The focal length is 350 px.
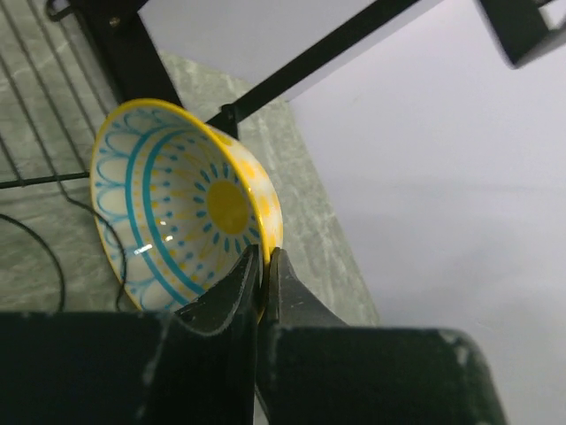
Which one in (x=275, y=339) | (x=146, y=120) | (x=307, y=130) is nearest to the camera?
(x=275, y=339)

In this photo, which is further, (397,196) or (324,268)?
(397,196)

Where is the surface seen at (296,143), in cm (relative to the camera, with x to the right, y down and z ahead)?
(2.4, -11.5, 56.1)

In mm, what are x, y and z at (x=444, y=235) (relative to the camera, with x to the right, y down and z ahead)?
(256, 32, 542)

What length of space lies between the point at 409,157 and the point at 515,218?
0.175 m

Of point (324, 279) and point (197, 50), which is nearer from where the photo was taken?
point (197, 50)

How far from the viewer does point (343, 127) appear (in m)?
0.593

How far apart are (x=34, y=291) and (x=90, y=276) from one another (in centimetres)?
3.1

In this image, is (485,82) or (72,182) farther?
(485,82)

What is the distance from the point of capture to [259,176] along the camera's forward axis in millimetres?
156

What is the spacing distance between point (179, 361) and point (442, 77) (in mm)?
582

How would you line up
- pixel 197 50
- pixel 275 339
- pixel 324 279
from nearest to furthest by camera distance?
1. pixel 275 339
2. pixel 197 50
3. pixel 324 279

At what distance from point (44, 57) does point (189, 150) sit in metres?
0.141

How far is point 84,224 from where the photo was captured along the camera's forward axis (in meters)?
0.211

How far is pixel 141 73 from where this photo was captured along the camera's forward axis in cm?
23.6

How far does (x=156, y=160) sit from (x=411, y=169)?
0.455 m

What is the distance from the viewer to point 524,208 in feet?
1.607

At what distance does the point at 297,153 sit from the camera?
0.550 meters

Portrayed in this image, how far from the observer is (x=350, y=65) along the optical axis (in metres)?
0.573

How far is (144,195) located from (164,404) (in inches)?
7.29

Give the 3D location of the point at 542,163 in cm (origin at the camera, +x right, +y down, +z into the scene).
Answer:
(36.1, -7.1, 47.4)

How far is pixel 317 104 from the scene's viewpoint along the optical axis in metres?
0.608

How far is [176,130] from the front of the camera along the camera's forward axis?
0.174 meters
